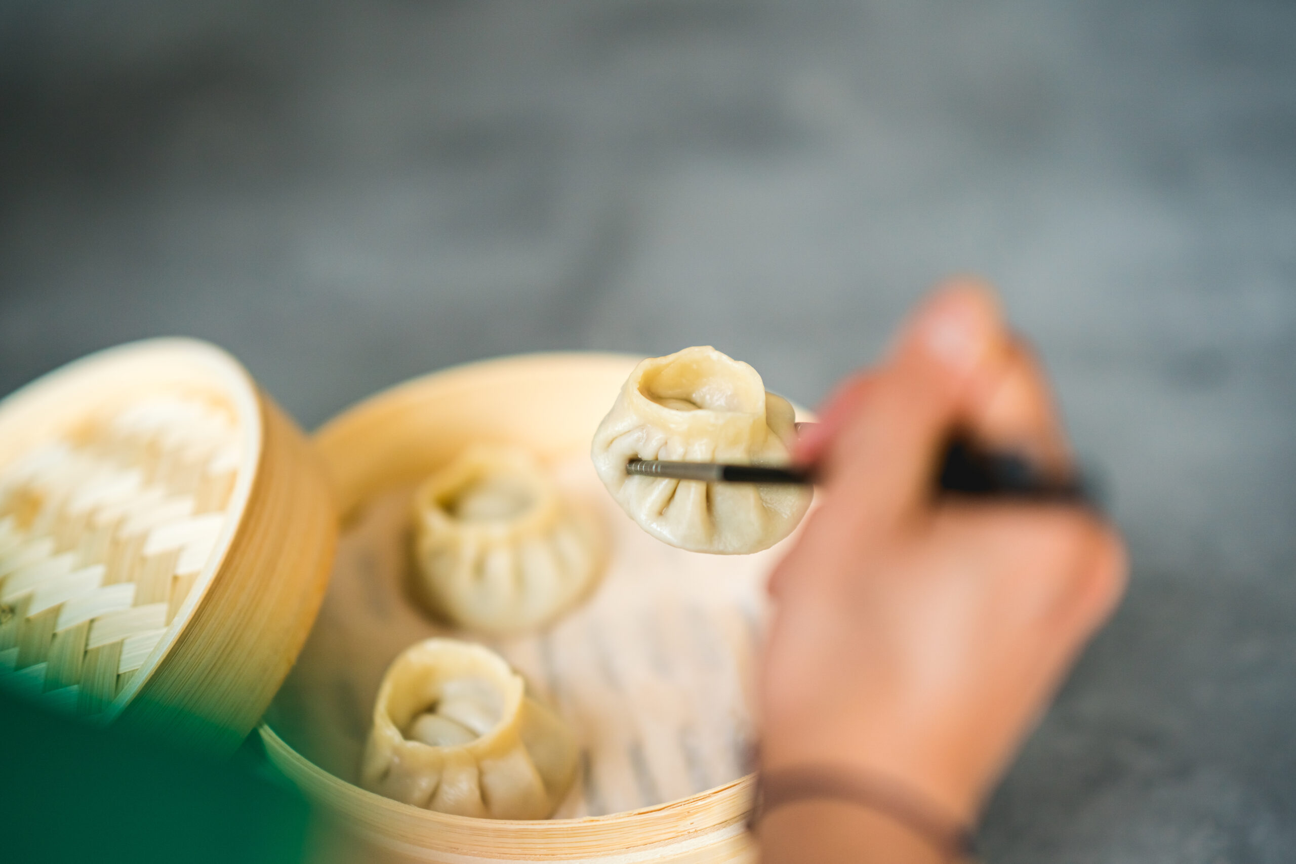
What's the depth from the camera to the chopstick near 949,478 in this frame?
The z-distance from the camera to the chopstick near 949,478 is 323 mm.
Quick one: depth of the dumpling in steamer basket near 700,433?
The dumpling in steamer basket near 700,433 appears at a camera distance of 358 mm.
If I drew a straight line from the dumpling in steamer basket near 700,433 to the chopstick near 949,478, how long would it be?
The 3D distance between the dumpling in steamer basket near 700,433 and the chopstick near 949,478 comes to 73 mm.
